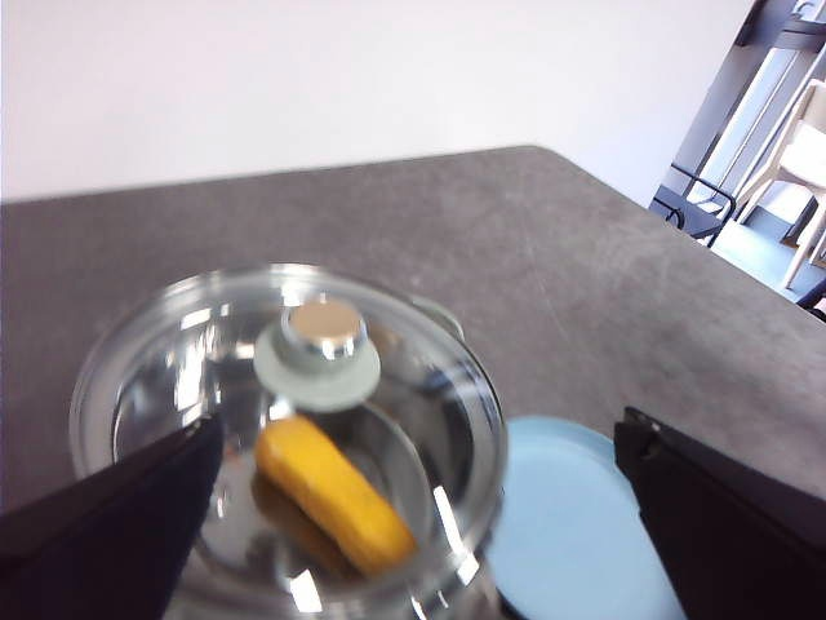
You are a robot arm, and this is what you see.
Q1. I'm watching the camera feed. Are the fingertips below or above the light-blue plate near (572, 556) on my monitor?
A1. above

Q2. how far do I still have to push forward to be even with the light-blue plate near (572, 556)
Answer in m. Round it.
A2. 0.24m

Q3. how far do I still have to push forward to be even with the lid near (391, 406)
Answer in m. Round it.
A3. 0.28m

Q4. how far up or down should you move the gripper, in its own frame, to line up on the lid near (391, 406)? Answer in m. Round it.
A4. 0.15m down

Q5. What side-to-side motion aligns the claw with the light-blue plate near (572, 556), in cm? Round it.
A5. 12cm right

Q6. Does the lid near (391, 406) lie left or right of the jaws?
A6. left

